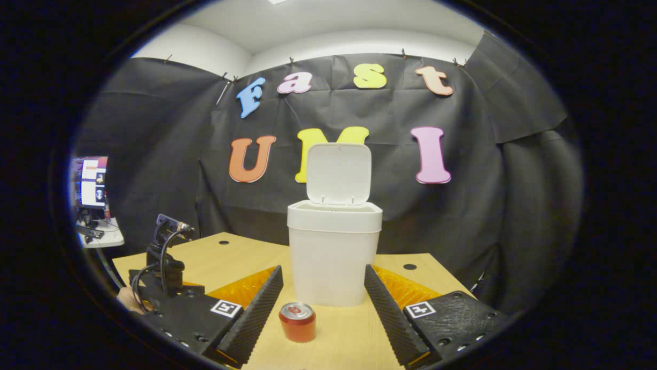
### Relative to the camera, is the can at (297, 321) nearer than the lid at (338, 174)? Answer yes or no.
Yes.

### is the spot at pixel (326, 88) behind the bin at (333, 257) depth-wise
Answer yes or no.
Yes.

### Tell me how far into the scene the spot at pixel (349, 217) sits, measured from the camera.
The z-distance from the camera to the spot at pixel (349, 217) is 0.310 m.

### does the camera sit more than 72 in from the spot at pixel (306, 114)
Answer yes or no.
No.

